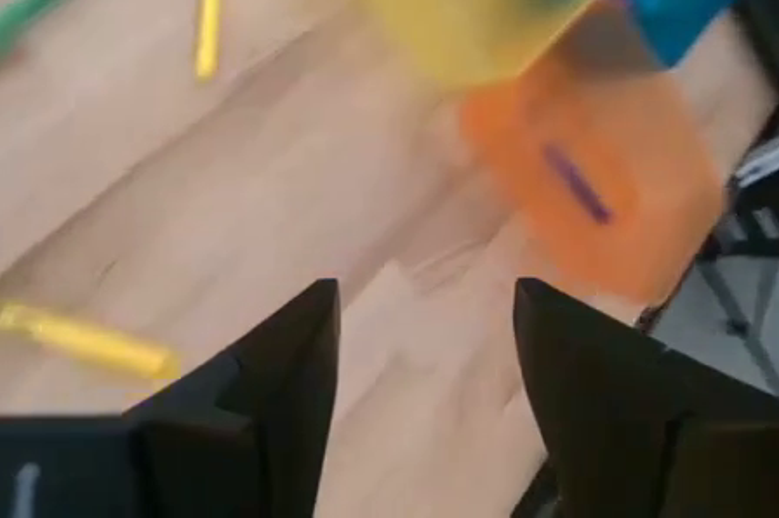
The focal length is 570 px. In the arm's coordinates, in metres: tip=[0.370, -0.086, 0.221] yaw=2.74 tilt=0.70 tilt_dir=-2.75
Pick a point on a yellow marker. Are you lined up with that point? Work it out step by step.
Yellow marker: pixel (106, 346)
Spot straight below the gripper: (188, 293)
Offset right in the picture ~ -0.039 m
Offset up in the picture ~ -0.025 m
Picture right, in the arm's axes = (cos(yaw), sin(yaw)) = (cos(2.74), sin(2.74)) = (-0.920, 0.391)
Picture up, in the arm's axes = (-sin(yaw), cos(yaw)) = (-0.391, -0.920)
Move = offset right * picture right + offset up * picture up = -0.039 * (-0.920, 0.391) + (-0.025) * (-0.391, -0.920) = (0.046, 0.008) m
Target = tip + move = (0.370, -0.086) + (0.046, 0.008) = (0.416, -0.078) m
Distance to move = sqrt(0.046**2 + 0.008**2) = 0.047 m
Lined up (within 0.02 m)? 0.047 >= 0.02, so no
